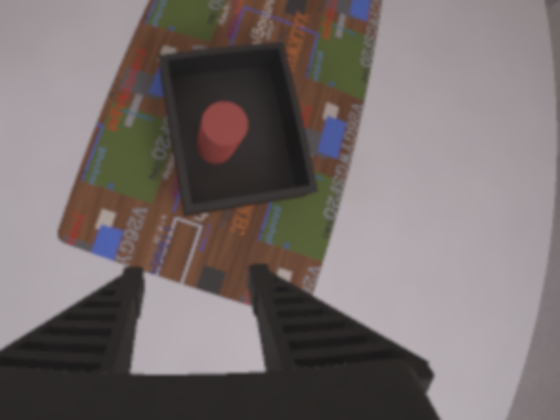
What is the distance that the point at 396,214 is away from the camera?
372 mm

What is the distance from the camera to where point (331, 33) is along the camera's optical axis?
14.62 inches

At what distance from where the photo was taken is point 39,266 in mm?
286

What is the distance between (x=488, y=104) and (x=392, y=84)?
0.434ft

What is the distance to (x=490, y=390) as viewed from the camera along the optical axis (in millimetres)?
394

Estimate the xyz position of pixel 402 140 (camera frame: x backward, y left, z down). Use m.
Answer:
(-0.380, -0.120, -0.066)

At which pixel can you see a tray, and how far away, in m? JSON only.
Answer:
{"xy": [266, 138], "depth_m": 0.341}

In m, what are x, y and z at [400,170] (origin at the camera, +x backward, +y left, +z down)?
(-0.377, -0.115, -0.037)

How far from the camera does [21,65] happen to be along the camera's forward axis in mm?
293

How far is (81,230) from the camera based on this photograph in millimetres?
297

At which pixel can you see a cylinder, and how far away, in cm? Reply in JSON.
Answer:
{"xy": [220, 132], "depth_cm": 26.7}

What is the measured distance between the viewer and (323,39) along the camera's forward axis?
1.209 feet

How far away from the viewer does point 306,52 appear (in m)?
0.362
